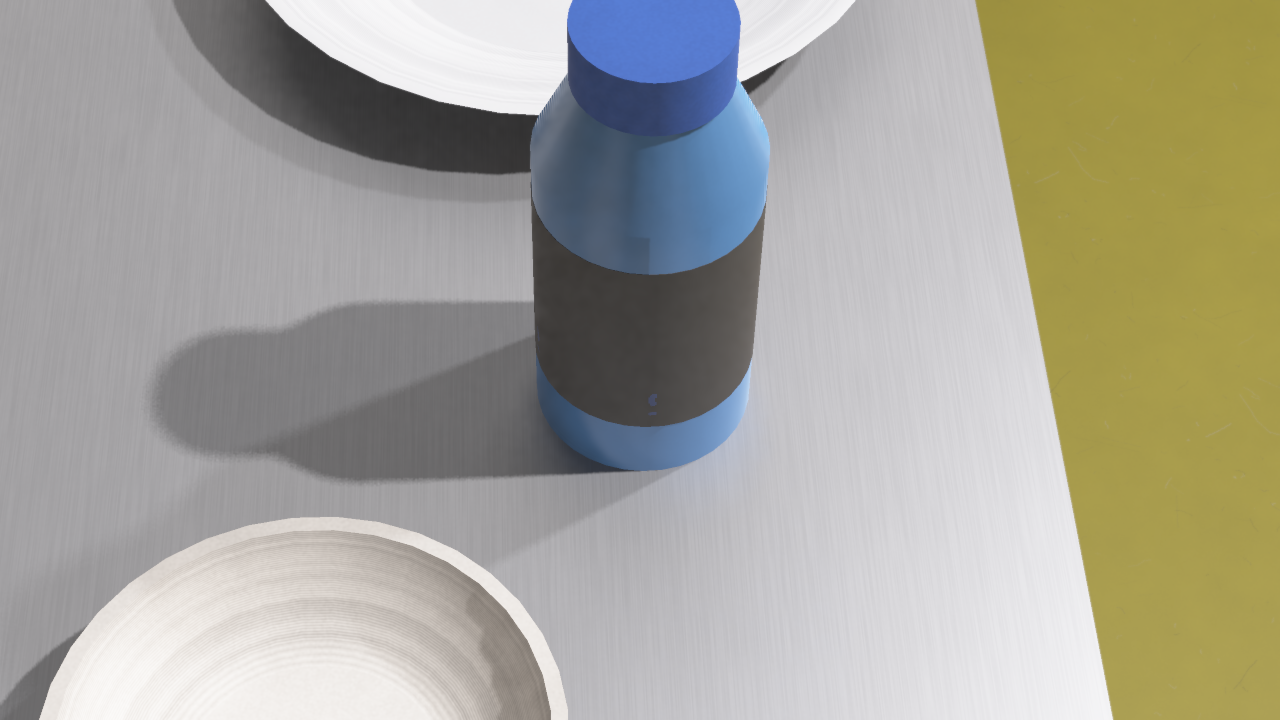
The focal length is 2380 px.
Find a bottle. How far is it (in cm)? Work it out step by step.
Pixel: (647, 233)
Edges: (532, 235), (762, 235)
Size in the image = 762 − 532 = 230 px
True size ≈ 4.3 cm
Distance = focal length × true size / size in the image = 2380 × 4.3 / 230 = 44.5 cm
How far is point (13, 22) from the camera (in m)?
0.553
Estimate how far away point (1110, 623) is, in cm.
102.2
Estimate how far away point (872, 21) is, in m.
0.559
